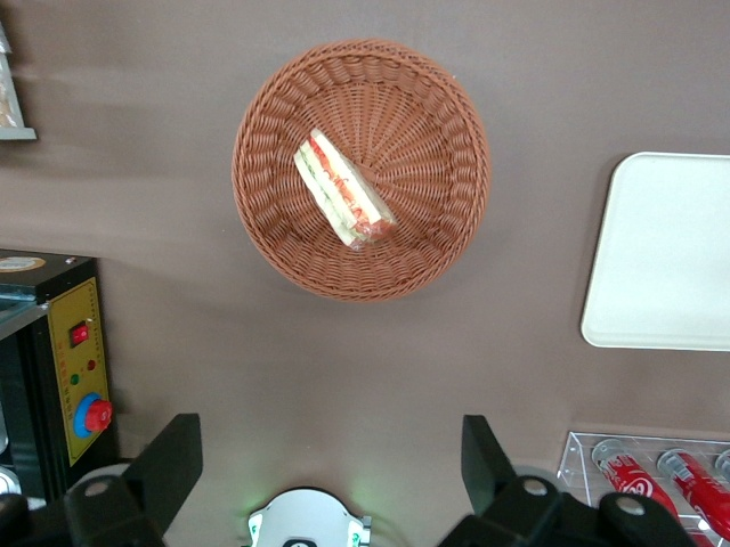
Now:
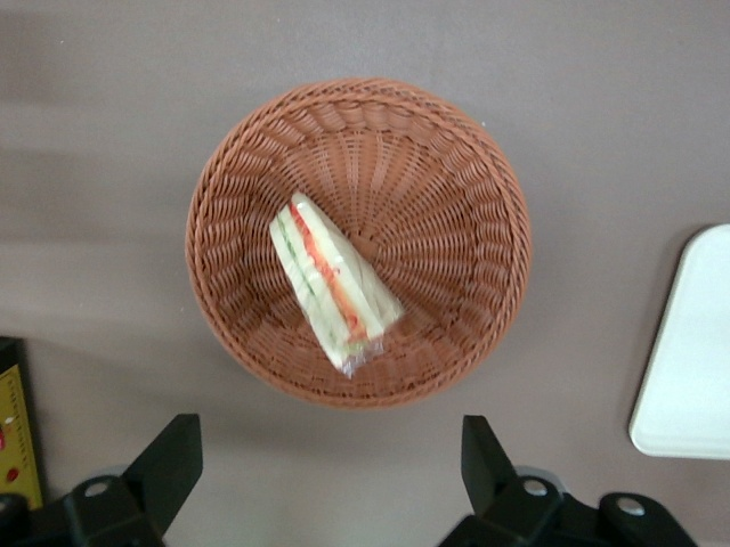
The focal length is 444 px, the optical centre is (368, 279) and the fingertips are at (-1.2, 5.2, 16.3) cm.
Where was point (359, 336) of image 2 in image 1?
[363, 222]
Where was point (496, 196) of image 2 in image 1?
[463, 127]
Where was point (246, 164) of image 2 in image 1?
[277, 108]
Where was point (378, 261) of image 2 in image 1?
[376, 184]
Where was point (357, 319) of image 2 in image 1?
[362, 210]
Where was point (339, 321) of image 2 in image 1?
[348, 213]
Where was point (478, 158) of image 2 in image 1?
[448, 98]
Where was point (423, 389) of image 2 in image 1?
[413, 283]
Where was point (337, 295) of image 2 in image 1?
[346, 196]
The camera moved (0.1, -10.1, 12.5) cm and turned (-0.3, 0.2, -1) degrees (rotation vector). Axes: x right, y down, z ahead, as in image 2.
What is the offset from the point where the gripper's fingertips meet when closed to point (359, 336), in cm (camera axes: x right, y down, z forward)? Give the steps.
Same point in image 1: (363, 222)
Lens distortion: small
With the camera's turn undone = (363, 222) rotated by (0.3, -0.2, 1) degrees = (362, 220)
Parallax in y = 220 - 336 = -116 px
Pixels from centre = 220 - 279 = -59 px
Depth = (focal length × move down - pixels from centre × move ahead) / parallax = (444 × (-10.1) - (-59) × 12.5) / (-116) = (-4484.4 - (-737.5)) / (-116) = -3746.9 / (-116) = 32.3 cm
Right of the camera = (x - centre x) × depth / focal length = (359 - 368) × 32.3 / 444 = -0.7 cm
Down from the camera = (y - centre y) × depth / focal length = (336 - 279) × 32.3 / 444 = 4.1 cm
From the fingertips = (right, down, depth) - fingertips = (-0.7, 4.1, 32.3) - (-1.2, 5.2, 16.3) = (0.5, -1.1, 16.0) cm
Would closing now pinch that exact spot? no
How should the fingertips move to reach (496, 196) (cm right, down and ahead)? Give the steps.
Same point in image 1: (463, 127)
Lens distortion: small
With the camera's turn undone = (463, 127) rotated by (0.3, -0.2, 1) degrees = (464, 126)
Parallax in y = 126 - 196 = -70 px
Pixels from centre = 126 - 279 = -153 px
Depth = (focal length × move down - pixels from centre × move ahead) / parallax = (444 × (-10.1) - (-153) × 12.5) / (-70) = (-4484.4 - (-1912.5)) / (-70) = -2571.9 / (-70) = 36.7 cm
Right of the camera = (x - centre x) × depth / focal length = (496 - 368) × 36.7 / 444 = 10.6 cm
Down from the camera = (y - centre y) × depth / focal length = (196 - 279) × 36.7 / 444 = -6.9 cm
From the fingertips = (right, down, depth) - fingertips = (10.6, -6.9, 36.7) - (-1.2, 5.2, 16.3) = (11.8, -12.1, 20.4) cm
Would closing now pinch that exact spot? no
